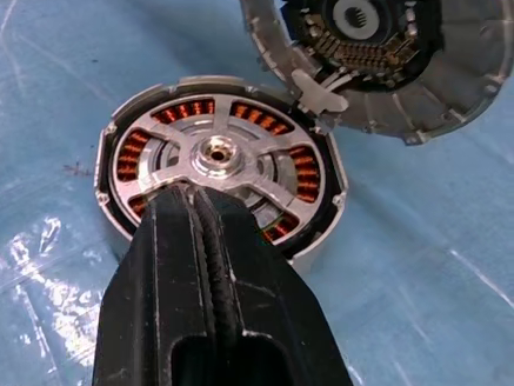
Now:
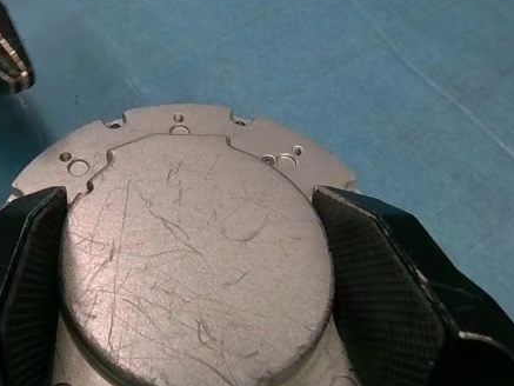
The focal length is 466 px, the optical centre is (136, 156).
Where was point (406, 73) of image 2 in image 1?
hidden
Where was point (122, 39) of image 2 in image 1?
[169, 46]
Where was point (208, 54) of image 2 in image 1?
[228, 55]
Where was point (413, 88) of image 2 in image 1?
hidden
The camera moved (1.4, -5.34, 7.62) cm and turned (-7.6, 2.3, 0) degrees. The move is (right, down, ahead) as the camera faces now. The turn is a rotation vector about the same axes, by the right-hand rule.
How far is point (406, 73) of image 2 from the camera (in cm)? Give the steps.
Same point in image 1: hidden, so can't triangulate
Depth by eye ~ 18.0 cm
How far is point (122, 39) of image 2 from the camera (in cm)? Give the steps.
Same point in image 1: (169, 46)
Lens distortion: small
With the camera's turn undone = (169, 46) rotated by (7.6, -2.3, 0) degrees = (151, -21)
Shift in y = -21 - 39 = -60 px
Pixels from centre = -21 - 156 = -177 px
Depth = (focal length * move down - pixels from centre * move ahead) / shift = (466 * (-5.34) - (-177) * 7.62) / (-60) = (-2488.44 - (-1348.74)) / (-60) = -1139.7 / (-60) = 19.0 cm
